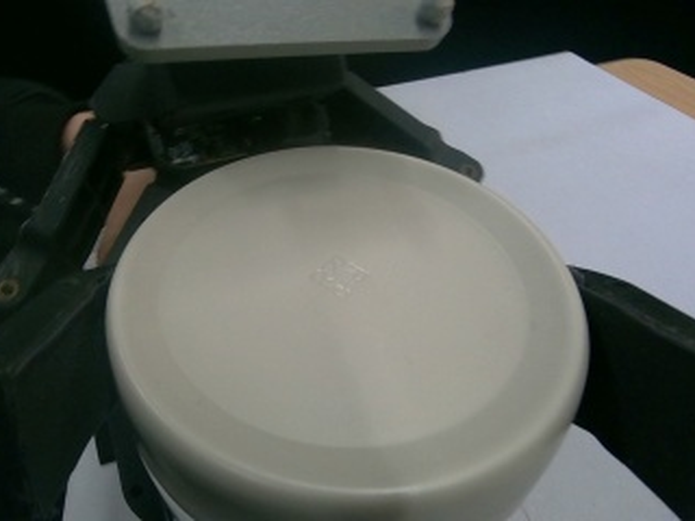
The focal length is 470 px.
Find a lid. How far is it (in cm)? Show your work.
Pixel: (344, 315)
Edges: (109, 333), (585, 333)
Span in the image = 585 - 109 = 476 px
Physical span: about 7.1 cm
Distance = focal length * physical span / span in the image = 470 * 7.1 / 476 = 7.0 cm
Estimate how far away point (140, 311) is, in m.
0.072
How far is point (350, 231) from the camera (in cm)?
8.4
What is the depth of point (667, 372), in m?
0.066
